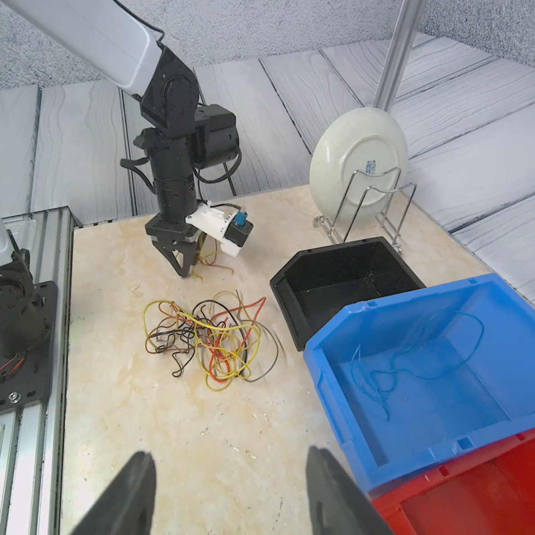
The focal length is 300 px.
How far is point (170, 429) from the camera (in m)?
0.36
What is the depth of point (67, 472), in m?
0.34
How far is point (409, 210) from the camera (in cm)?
61.7
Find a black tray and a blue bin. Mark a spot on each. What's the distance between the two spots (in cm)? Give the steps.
Black tray: at (329, 278), depth ≈ 47.7 cm
Blue bin: at (526, 380), depth ≈ 33.6 cm
Offset across the image ≈ 20.5 cm
Depth offset = 47.7 - 33.6 = 14.1 cm
Total distance = sqrt(offset across the image^2 + depth offset^2) = sqrt(20.5^2 + 14.1^2) = 24.9 cm
